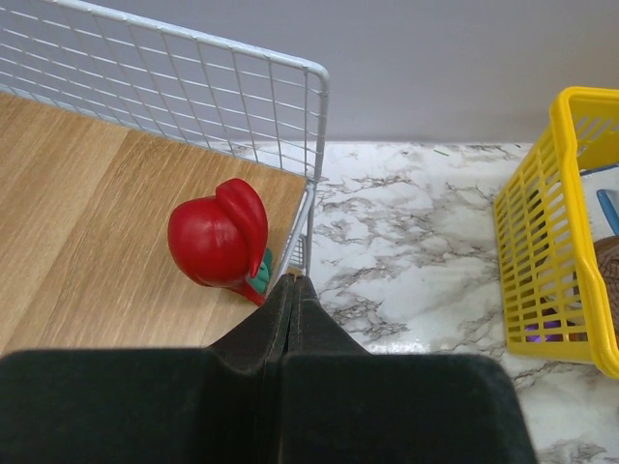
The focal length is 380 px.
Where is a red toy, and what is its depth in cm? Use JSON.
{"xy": [218, 234], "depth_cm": 12.8}
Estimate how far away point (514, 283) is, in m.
0.55
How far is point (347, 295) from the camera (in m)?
0.58
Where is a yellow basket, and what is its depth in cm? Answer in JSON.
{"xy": [555, 299], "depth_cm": 44.1}
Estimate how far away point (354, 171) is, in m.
0.66
